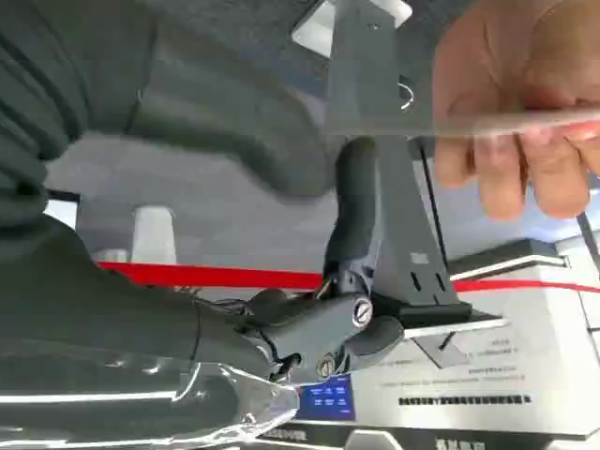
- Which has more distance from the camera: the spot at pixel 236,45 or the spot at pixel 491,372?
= spot at pixel 491,372
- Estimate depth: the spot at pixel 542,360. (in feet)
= 13.4
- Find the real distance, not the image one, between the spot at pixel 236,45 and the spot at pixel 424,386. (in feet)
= 15.1
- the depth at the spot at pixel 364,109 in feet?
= 3.7
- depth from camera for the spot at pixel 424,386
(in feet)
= 15.7
